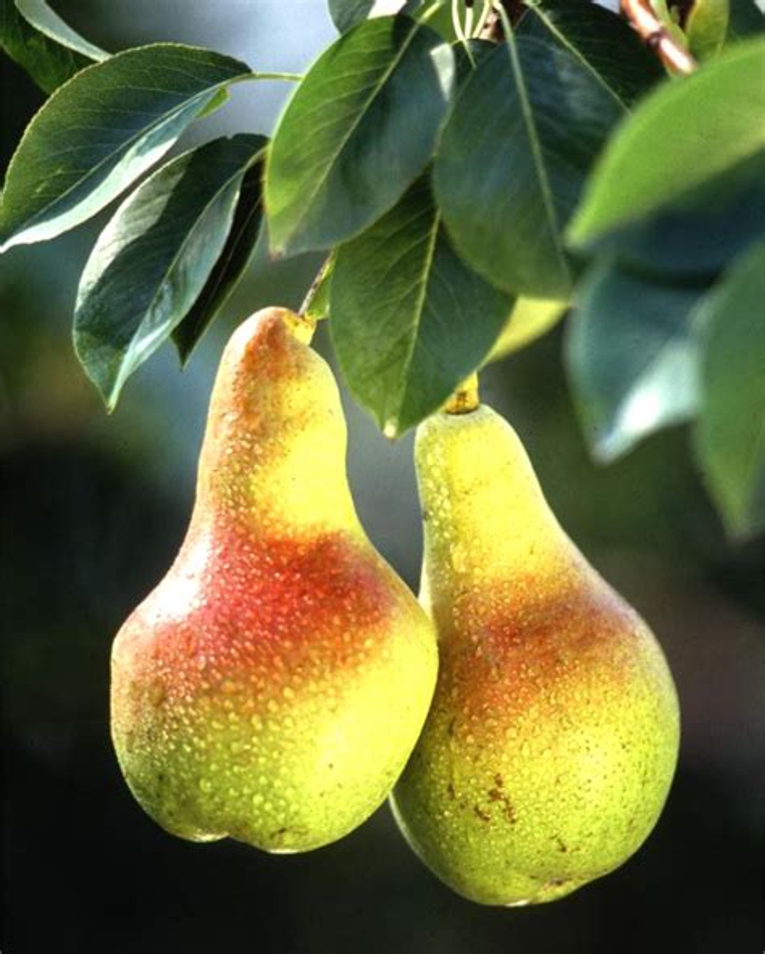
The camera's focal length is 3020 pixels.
**How far is the green leaf seen at (155, 260) located from the pear seen at (271, 623)? Answer in a sentence.**
The straight-line distance between the green leaf seen at (155, 260) and the pear seen at (271, 623) is 80 mm.

**Tell me how far into the scene the pear stem seen at (315, 286) sits, measured from the camera. Answer in a sentence.**
The distance from the camera to the pear stem seen at (315, 286) is 664 mm.

**Give the depth of the pear seen at (271, 623) relative to the camera. Answer in a sentence.**
The distance between the lens and the pear seen at (271, 623) is 624 mm.

**Give me the range from the camera to the green leaf seen at (155, 260). Answer in a sentence.**
In camera coordinates, the green leaf seen at (155, 260) has a depth of 635 mm.

